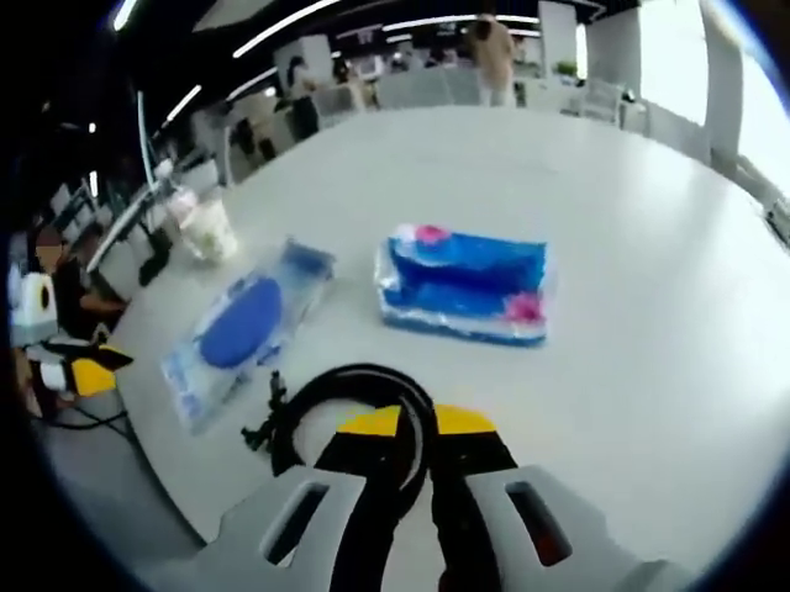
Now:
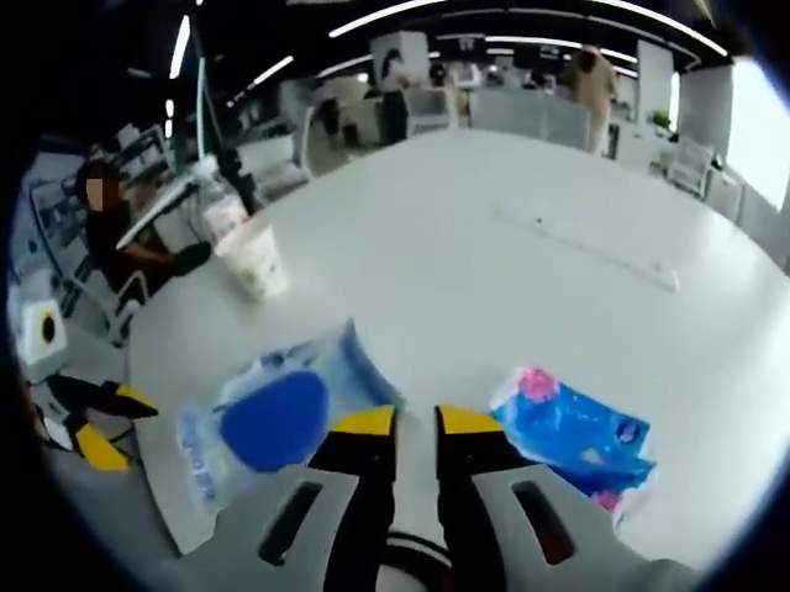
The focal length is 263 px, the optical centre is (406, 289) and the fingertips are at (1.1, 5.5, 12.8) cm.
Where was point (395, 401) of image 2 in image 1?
[330, 263]
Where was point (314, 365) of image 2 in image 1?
[268, 274]
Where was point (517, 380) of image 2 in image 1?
[413, 232]
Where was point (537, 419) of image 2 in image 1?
[437, 253]
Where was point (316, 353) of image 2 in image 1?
[269, 267]
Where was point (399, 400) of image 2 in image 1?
[332, 261]
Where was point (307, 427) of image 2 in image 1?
[268, 312]
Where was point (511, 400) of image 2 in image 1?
[410, 244]
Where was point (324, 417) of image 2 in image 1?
[279, 304]
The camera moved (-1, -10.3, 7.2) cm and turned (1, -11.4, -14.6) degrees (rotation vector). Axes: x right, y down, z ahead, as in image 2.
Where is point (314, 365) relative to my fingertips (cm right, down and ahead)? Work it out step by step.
In image 1: (268, 274)
Lens distortion: too large to triangulate
Depth ~ 20.2 cm
Right of the camera ~ -7.6 cm
Down from the camera ~ 6.3 cm
From the fingertips = (right, down, depth) - fingertips = (-7.6, 6.3, 20.2) - (1.1, 5.5, 12.8) = (-8.7, 0.8, 7.4) cm
Between the fingers? no
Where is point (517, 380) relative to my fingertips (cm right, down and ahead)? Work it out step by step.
In image 1: (413, 232)
Lens distortion: too large to triangulate
Depth ~ 16.1 cm
Right of the camera ~ 7.6 cm
Down from the camera ~ 6.2 cm
From the fingertips = (right, down, depth) - fingertips = (7.6, 6.2, 16.1) - (1.1, 5.5, 12.8) = (6.5, 0.7, 3.3) cm
Between the fingers? no
